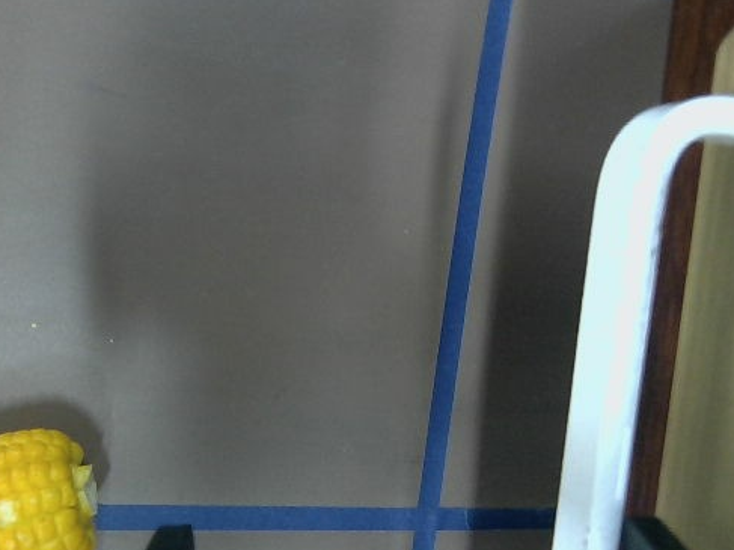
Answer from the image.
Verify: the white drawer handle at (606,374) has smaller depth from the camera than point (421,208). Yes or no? Yes.
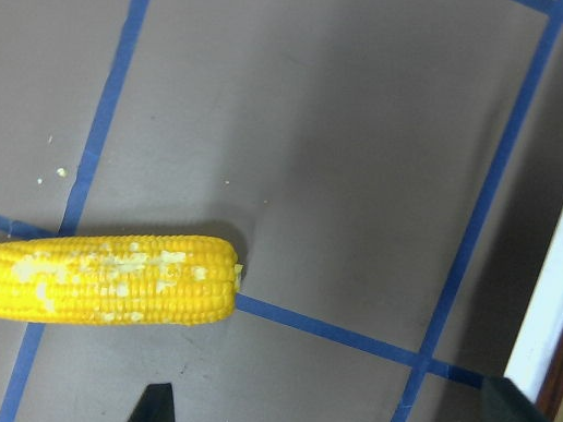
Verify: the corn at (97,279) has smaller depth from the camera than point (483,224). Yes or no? Yes.
